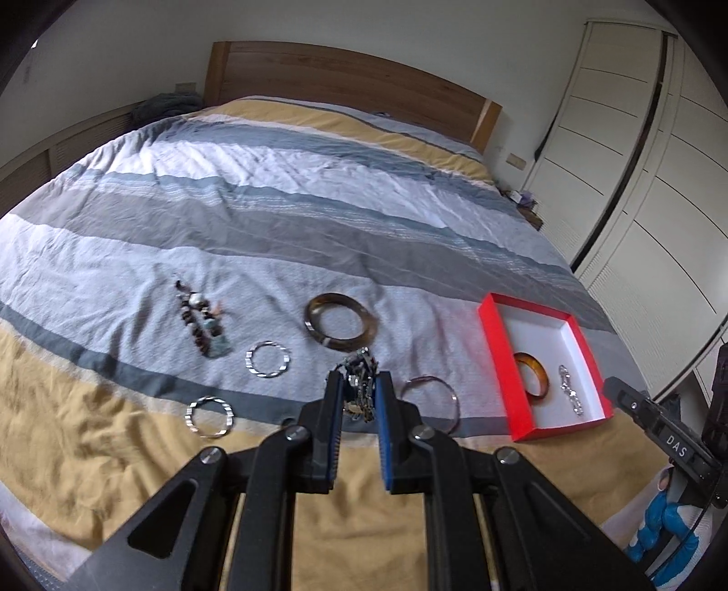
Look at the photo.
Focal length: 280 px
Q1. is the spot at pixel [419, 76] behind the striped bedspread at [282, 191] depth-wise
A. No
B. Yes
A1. B.

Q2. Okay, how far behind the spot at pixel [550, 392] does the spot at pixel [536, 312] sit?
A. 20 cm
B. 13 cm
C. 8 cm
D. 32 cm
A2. C.

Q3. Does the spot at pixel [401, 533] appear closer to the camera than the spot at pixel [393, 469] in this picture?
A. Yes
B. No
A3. B.

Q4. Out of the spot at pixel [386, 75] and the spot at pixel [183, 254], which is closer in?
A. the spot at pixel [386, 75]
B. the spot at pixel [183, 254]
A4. B.

